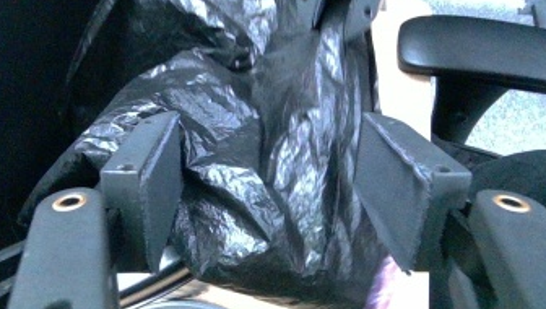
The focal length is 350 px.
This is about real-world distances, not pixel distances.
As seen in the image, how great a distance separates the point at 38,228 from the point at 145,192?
21mm

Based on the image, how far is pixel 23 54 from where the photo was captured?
0.749 ft

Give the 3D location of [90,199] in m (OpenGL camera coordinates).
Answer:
(-0.039, -0.009, -0.072)

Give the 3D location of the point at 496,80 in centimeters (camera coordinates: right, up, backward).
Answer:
(27.1, 9.0, -44.5)

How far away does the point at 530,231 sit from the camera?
2.72 inches

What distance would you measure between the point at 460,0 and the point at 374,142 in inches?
59.72

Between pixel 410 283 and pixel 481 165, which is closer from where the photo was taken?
pixel 410 283

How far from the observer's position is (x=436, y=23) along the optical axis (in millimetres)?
469

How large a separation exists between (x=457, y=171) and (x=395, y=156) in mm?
15

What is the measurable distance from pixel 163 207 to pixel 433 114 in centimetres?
54.4

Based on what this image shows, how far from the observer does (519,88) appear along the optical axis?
0.45 metres

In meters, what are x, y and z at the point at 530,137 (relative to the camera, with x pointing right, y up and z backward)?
(0.814, 0.055, -1.174)

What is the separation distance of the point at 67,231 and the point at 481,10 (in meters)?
1.59

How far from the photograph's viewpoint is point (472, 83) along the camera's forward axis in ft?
1.55

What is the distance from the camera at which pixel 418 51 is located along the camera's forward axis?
45.6 centimetres

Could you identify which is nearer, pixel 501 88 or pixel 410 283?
pixel 410 283

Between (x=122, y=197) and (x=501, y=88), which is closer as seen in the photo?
(x=122, y=197)

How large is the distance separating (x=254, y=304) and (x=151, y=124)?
29.0 cm

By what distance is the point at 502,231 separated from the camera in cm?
6.9

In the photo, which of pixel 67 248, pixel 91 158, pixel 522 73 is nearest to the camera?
pixel 67 248

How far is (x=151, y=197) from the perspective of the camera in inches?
3.13

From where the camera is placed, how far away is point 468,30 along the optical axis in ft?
1.52

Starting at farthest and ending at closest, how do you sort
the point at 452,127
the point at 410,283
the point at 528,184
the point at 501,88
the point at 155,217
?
the point at 452,127 → the point at 501,88 → the point at 528,184 → the point at 410,283 → the point at 155,217
